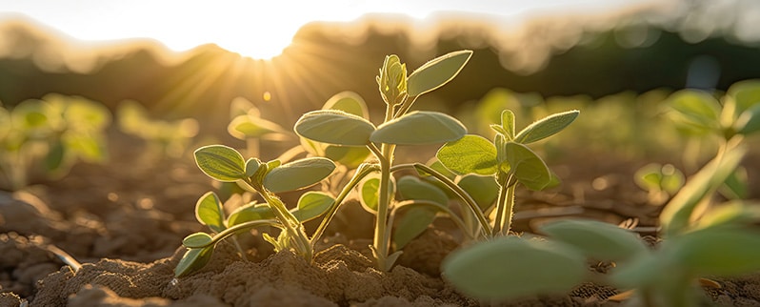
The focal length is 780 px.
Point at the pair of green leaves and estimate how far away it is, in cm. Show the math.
Position in the image: (383, 133)
Edge pixels: (295, 127), (465, 131)
Span in pixels = √((465 - 295)² + (131 - 127)²) = 170 px
Physical span ≈ 6.7 cm
Depth = focal length · physical span / span in pixels = 780 · 6.7 / 170 = 30.7 cm
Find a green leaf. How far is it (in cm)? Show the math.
Position in the image: (513, 269)
Edge pixels: (443, 269), (586, 269)
Span in pixels = 586 - 443 = 143 px
Physical span ≈ 4.3 cm
Depth = focal length · physical span / span in pixels = 780 · 4.3 / 143 = 23.5 cm
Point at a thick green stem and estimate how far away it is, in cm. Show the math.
Position in the image: (456, 192)
Edge pixels: (402, 164), (492, 233)
Span in pixels = √((492 - 402)² + (233 - 164)²) = 113 px
Physical span ≈ 5.4 cm
Depth = focal length · physical span / span in pixels = 780 · 5.4 / 113 = 37.3 cm
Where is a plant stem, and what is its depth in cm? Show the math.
Position in the image: (384, 202)
Edge pixels: (380, 269), (390, 105)
Span in pixels = √((390 - 380)² + (269 - 105)²) = 164 px
Physical span ≈ 8.1 cm
Depth = focal length · physical span / span in pixels = 780 · 8.1 / 164 = 38.5 cm
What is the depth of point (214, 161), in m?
0.345
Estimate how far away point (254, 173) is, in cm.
34.3
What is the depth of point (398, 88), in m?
0.371
